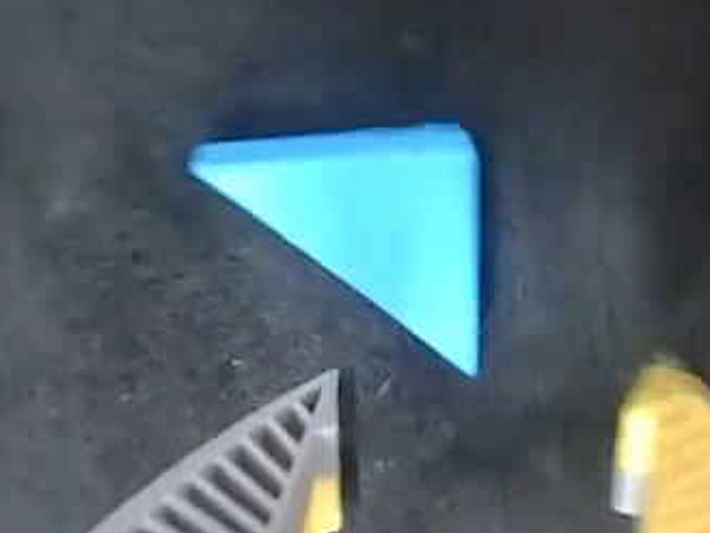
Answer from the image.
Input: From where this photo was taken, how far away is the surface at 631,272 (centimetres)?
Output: 13.6 cm
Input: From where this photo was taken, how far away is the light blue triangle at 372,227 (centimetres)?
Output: 12.2 cm
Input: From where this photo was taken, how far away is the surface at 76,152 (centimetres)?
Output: 12.4 cm
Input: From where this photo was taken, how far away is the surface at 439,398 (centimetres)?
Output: 14.8 cm
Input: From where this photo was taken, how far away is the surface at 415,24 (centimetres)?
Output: 11.6 cm
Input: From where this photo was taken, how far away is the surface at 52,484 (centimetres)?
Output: 15.5 cm
